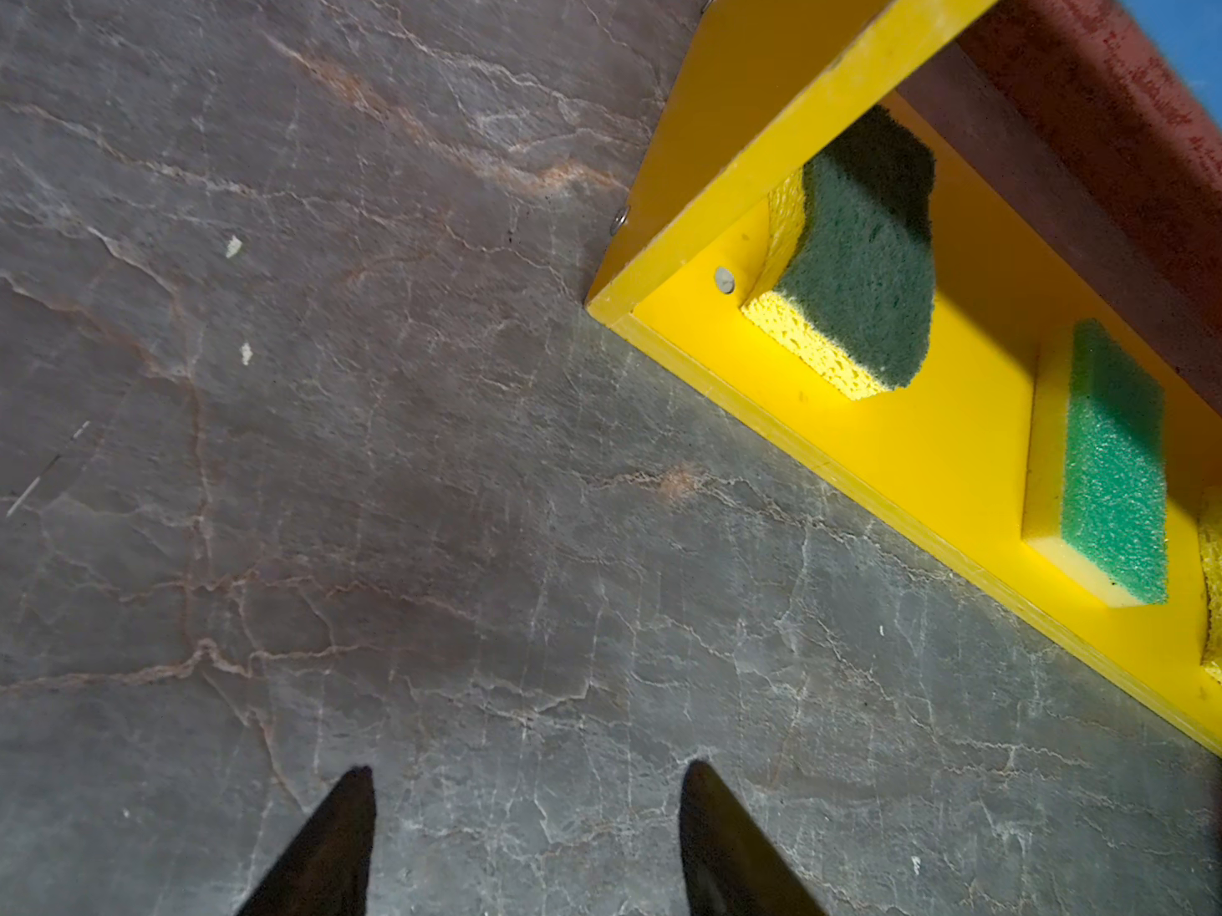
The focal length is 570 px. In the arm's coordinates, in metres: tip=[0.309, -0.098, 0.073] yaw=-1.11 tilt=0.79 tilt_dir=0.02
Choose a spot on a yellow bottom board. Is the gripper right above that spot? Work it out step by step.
Yellow bottom board: at (926, 451)
Where the gripper would land: (424, 729)
Error right in the image ≈ 0.211 m
Error up in the image ≈ 0.092 m
Image right, in the arm's axes = (cos(yaw), sin(yaw)) = (cos(-1.11), sin(-1.11)) = (0.445, -0.896)
Image up, in the arm's axes = (-sin(yaw), cos(yaw)) = (0.896, 0.445)
Move = error right * image right + error up * image up = 0.211 * (0.445, -0.896) + 0.092 * (0.896, 0.445) = (0.176, -0.148) m
Target = tip + move = (0.309, -0.098) + (0.176, -0.148) = (0.485, -0.246) m
Distance to move = sqrt(0.176^2 + (-0.148)^2) = 0.230 m
Lined up (within 0.02 m)? 0.230 >= 0.02, so no
